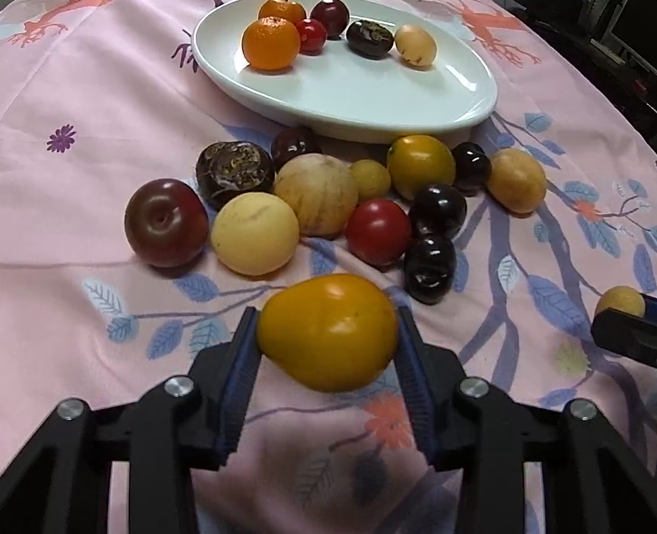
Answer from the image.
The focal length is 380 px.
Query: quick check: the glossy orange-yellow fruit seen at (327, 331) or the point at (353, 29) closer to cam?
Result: glossy orange-yellow fruit seen at (327, 331)
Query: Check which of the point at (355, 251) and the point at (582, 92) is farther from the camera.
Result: point at (582, 92)
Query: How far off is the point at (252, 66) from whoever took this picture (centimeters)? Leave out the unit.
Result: 25.6
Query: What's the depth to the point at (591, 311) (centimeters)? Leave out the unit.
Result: 19.1
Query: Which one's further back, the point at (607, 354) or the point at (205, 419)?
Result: point at (607, 354)
